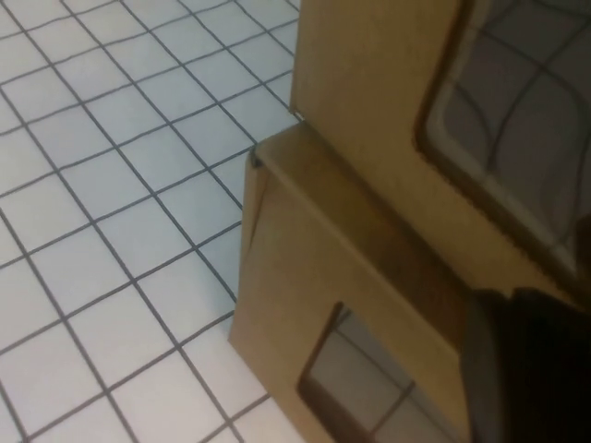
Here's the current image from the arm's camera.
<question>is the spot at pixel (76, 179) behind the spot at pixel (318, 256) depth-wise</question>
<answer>yes</answer>
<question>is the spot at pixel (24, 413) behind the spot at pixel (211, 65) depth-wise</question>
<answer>no</answer>
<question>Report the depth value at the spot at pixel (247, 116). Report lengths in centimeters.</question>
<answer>43.4</answer>
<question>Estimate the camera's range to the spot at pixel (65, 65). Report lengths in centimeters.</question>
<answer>45.5</answer>
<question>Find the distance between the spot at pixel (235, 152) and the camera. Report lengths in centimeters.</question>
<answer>41.0</answer>
